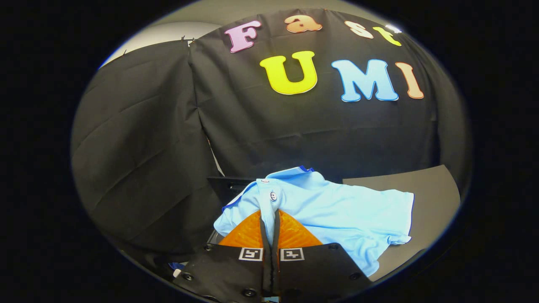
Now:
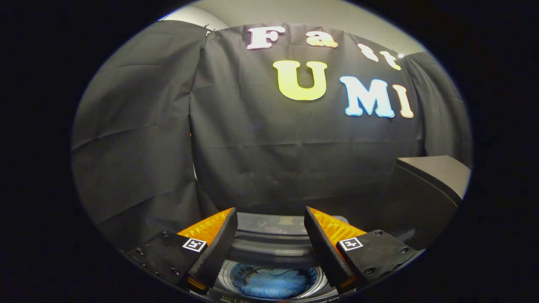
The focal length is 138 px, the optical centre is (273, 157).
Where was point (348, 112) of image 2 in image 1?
[344, 99]
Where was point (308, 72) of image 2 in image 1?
[296, 64]
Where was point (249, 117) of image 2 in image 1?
[251, 118]
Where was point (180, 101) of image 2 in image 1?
[191, 118]
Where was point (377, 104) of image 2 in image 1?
[377, 87]
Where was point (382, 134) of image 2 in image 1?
[386, 118]
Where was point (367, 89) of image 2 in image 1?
[363, 72]
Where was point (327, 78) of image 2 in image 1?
[318, 66]
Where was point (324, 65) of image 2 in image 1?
[311, 54]
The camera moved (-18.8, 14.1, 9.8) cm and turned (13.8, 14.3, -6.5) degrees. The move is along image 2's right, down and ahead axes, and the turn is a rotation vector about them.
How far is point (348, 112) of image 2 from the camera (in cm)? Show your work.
Same point in image 1: (344, 99)
Lens distortion: too large to triangulate
Depth ≈ 68.1 cm
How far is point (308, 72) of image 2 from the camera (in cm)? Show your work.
Same point in image 1: (296, 64)
Lens distortion: too large to triangulate
Depth ≈ 65.5 cm
